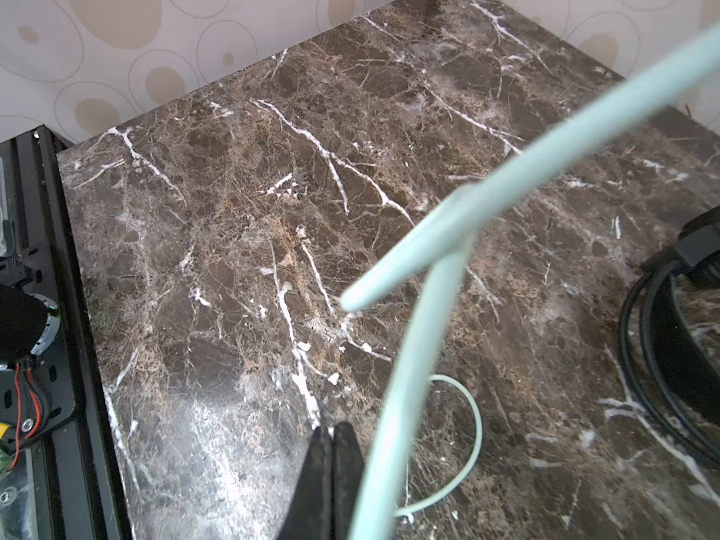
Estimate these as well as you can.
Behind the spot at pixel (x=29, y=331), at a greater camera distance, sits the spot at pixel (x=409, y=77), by 7.3 inches.
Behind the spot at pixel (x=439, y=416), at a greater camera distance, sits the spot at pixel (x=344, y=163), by 4.4 inches.
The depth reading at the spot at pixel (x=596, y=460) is 9.9 inches.
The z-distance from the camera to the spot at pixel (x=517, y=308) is 11.8 inches.
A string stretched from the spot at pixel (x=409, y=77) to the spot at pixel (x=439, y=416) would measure 16.2 inches.
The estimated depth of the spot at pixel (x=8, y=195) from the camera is 13.6 inches.
